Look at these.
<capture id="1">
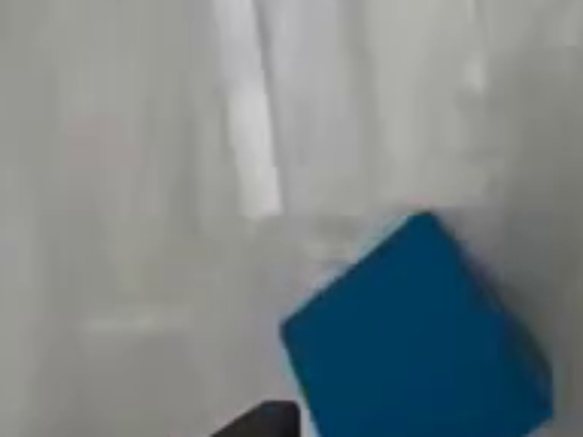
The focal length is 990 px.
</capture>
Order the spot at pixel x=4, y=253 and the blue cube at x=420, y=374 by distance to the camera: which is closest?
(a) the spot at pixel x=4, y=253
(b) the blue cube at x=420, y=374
b
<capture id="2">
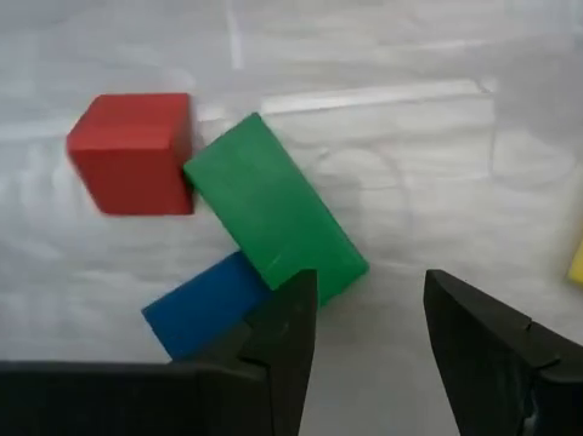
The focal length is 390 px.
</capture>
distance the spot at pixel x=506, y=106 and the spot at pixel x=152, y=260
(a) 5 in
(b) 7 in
a
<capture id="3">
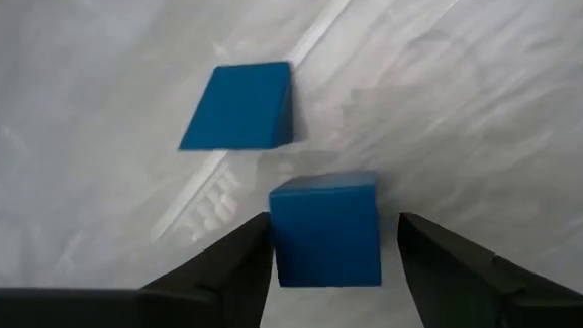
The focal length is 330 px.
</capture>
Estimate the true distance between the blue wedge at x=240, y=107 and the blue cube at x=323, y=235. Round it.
2 in
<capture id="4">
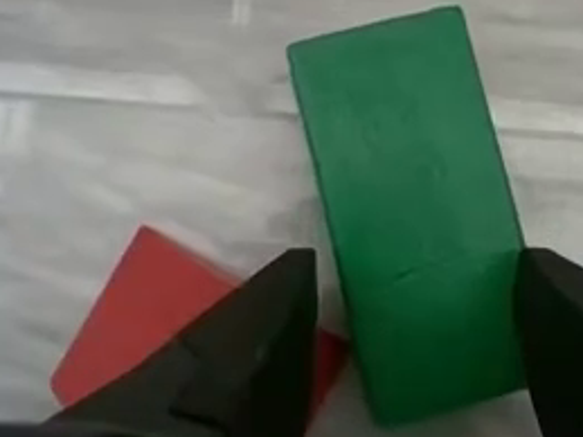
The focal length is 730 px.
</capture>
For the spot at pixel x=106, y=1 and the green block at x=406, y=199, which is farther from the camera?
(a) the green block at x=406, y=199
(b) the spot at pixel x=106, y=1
b
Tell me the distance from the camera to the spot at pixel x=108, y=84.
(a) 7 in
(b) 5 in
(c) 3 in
b
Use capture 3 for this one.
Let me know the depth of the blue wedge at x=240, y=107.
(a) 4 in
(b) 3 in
a
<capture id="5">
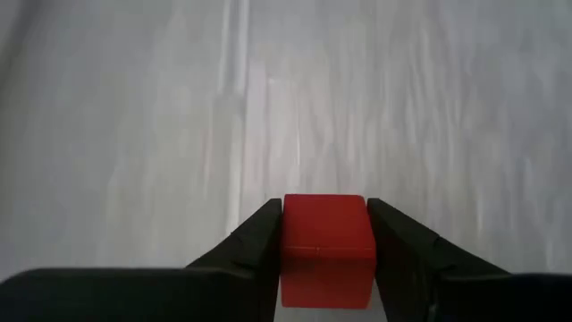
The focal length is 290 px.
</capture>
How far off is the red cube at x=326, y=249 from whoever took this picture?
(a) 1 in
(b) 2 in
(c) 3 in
c
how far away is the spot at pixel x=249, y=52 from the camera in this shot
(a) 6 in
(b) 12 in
a
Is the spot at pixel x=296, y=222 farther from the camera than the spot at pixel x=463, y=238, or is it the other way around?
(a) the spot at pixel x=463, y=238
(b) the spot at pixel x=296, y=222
a
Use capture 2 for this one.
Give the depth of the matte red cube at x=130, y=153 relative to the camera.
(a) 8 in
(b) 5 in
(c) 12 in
b
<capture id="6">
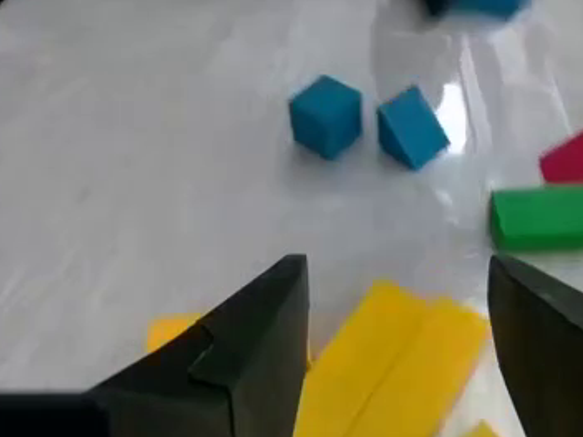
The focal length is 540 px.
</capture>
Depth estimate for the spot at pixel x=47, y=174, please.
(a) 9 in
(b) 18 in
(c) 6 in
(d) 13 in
d
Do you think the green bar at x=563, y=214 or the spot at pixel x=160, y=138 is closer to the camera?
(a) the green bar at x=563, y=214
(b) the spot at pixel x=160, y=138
a
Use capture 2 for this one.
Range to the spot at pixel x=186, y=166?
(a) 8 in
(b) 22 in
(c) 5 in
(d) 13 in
c
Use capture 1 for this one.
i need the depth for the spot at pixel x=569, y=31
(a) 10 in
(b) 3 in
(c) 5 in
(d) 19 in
c
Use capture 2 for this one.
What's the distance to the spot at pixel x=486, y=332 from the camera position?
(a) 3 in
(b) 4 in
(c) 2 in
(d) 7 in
a
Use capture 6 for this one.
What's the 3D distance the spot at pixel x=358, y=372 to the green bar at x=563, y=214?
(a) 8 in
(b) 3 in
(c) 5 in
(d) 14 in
c
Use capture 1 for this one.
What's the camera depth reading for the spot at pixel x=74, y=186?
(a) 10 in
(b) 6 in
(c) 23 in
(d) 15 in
b
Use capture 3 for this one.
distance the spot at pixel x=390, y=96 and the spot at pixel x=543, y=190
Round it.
2 in
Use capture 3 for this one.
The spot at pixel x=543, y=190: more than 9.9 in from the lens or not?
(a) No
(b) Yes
a
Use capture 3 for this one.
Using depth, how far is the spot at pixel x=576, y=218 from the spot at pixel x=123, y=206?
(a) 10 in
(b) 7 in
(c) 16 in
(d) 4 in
b
